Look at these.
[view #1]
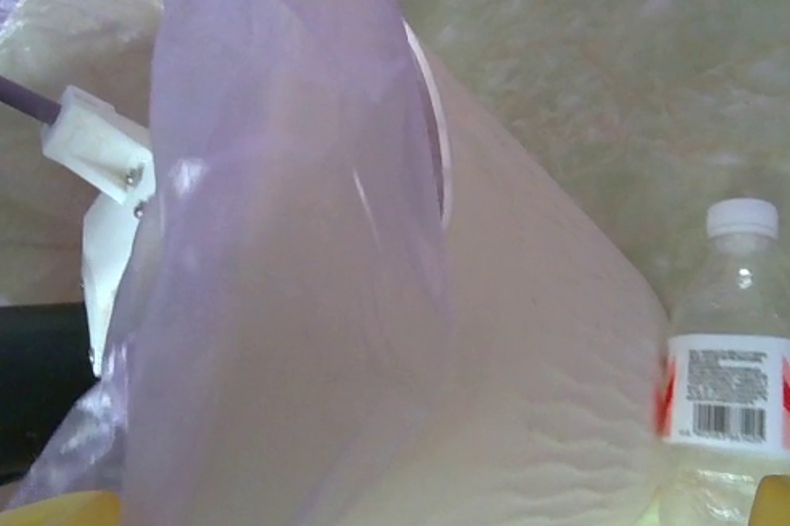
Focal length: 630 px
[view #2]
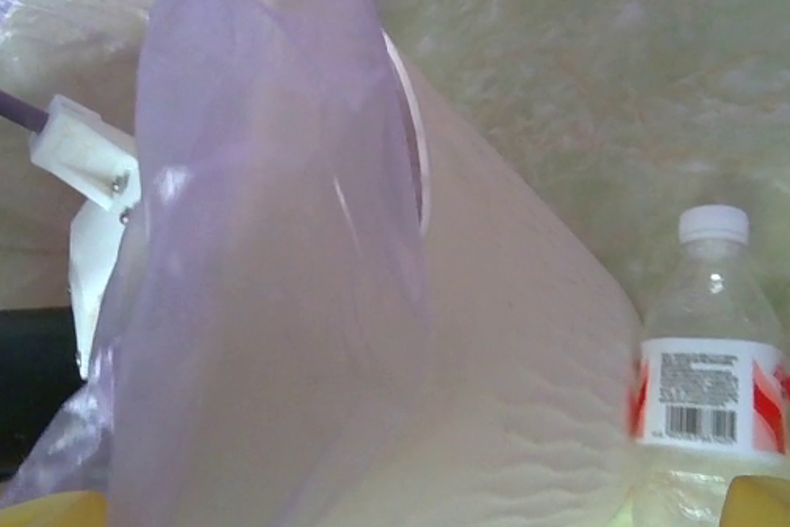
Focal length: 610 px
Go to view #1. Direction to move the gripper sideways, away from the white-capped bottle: left.
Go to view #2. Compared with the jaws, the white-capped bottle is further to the right in the image.
